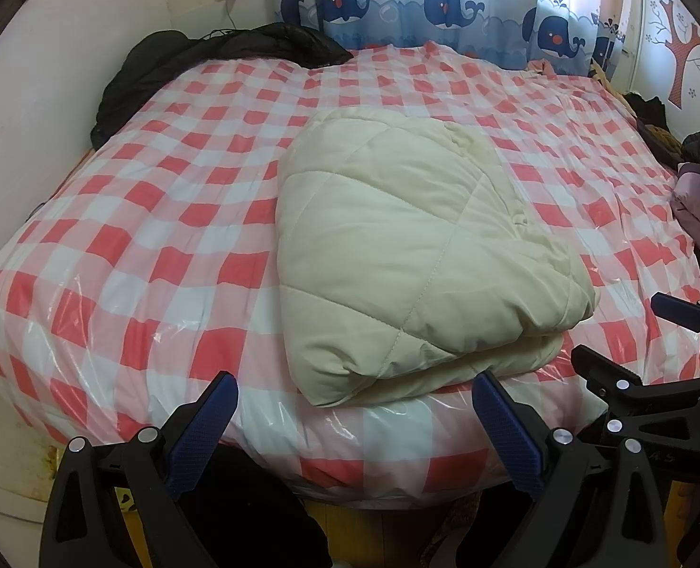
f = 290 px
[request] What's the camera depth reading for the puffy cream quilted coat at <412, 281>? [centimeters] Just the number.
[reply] 15.2
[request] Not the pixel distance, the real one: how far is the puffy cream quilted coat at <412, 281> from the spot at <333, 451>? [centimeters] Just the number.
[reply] 14.9
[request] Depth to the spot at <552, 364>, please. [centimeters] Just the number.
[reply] 23.1
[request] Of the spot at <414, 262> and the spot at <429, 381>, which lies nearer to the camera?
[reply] spot at <414, 262>
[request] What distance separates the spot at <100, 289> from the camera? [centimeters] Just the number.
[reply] 25.1
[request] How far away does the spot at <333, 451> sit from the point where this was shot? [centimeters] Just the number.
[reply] 20.4
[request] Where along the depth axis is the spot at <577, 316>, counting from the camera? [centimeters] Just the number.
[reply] 17.2
